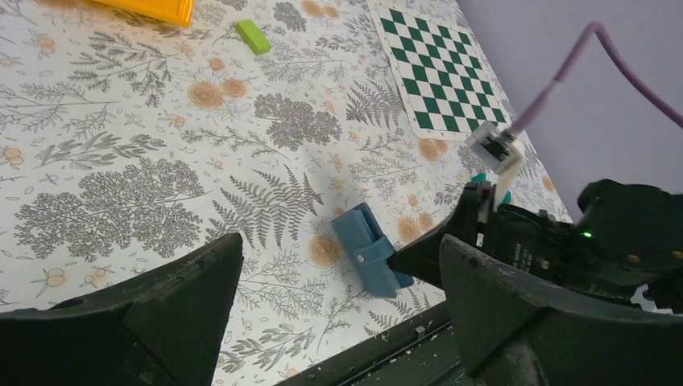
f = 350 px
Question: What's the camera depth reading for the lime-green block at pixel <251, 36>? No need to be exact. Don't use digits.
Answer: forty-eight centimetres

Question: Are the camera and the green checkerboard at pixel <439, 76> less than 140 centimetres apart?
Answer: yes

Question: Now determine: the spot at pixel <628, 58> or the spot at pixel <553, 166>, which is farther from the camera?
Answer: the spot at pixel <553, 166>

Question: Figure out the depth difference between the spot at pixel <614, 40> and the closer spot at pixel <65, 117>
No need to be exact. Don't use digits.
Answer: thirty-six centimetres

